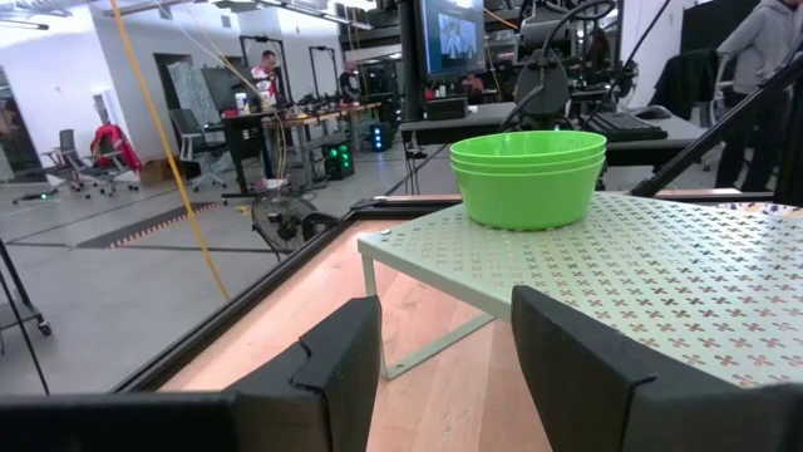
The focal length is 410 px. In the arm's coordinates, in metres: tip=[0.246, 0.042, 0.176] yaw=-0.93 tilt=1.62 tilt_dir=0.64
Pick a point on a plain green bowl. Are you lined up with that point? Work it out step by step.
Plain green bowl: at (515, 201)
Spot straight below the gripper: (452, 449)
Offset right in the image ≈ 0.065 m
Offset up in the image ≈ 0.181 m
Image right, in the arm's axes = (cos(yaw), sin(yaw)) = (cos(-0.93), sin(-0.93)) = (0.598, -0.802)
Image up, in the arm's axes = (-sin(yaw), cos(yaw)) = (0.802, 0.598)
Move = offset right * image right + offset up * image up = 0.065 * (0.598, -0.802) + 0.181 * (0.802, 0.598) = (0.184, 0.056) m
Target = tip + move = (0.246, 0.042) + (0.184, 0.056) = (0.430, 0.098) m
Distance to move = sqrt(0.184^2 + 0.056^2) = 0.192 m
Lined up (within 0.02 m)? 0.192 >= 0.02, so no
